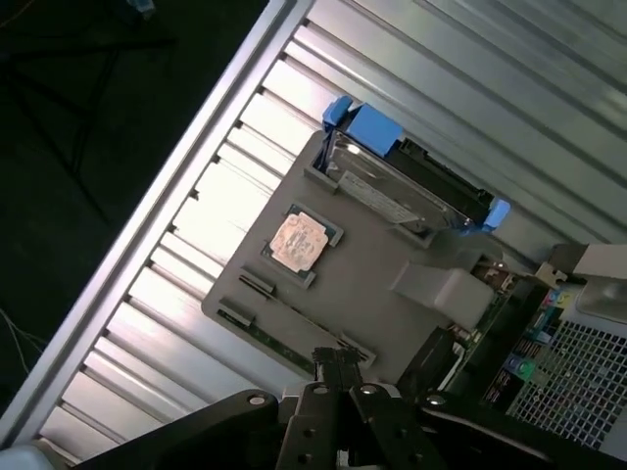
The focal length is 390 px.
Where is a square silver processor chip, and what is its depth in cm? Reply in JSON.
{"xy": [299, 242], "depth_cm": 34.9}
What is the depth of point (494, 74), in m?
0.375
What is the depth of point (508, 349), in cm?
35.6
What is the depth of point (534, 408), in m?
0.296
